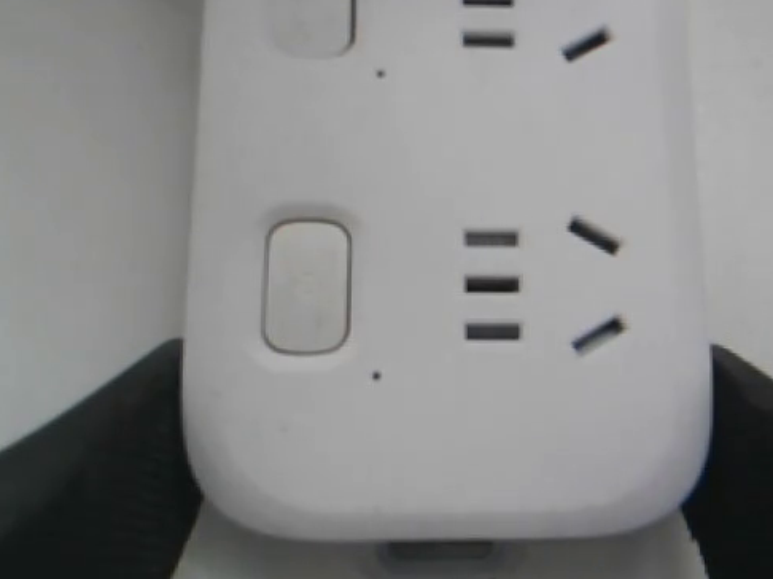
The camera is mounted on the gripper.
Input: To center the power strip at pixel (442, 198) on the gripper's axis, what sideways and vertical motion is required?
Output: 0.1cm left and 4.1cm up
